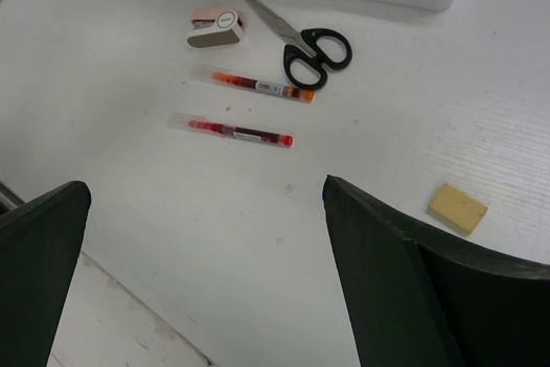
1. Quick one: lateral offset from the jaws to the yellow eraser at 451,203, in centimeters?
17 cm right
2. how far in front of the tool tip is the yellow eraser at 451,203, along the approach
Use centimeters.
7 cm
